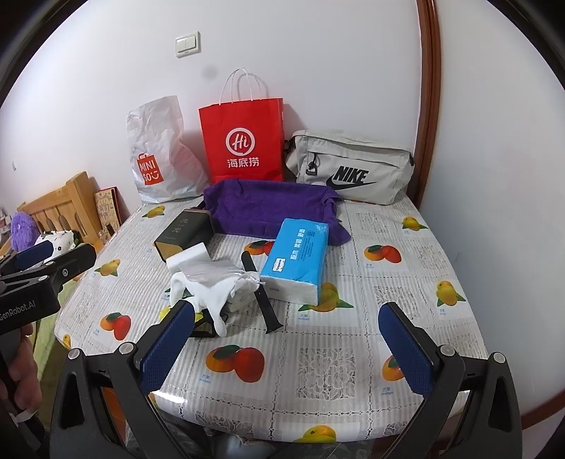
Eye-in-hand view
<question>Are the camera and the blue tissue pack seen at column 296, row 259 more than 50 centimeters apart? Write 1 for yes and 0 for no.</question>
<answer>0</answer>
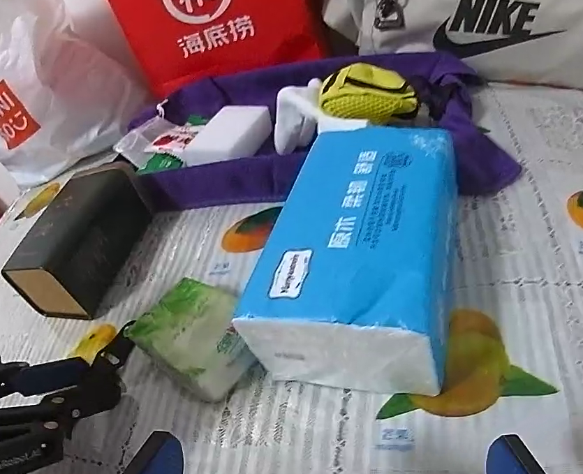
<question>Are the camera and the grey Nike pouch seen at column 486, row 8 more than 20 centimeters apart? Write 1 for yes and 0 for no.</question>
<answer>1</answer>
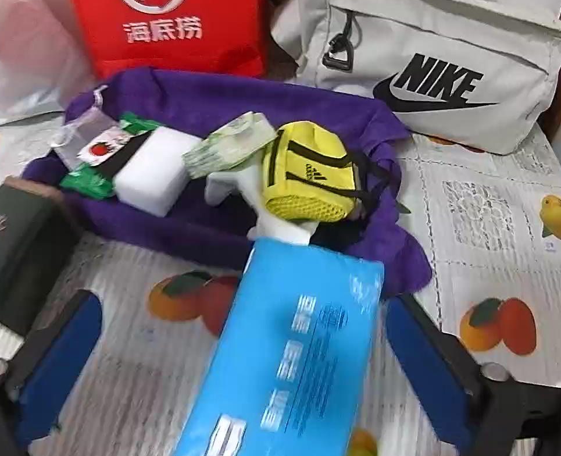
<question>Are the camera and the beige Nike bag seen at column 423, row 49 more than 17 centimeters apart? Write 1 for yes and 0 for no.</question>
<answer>1</answer>
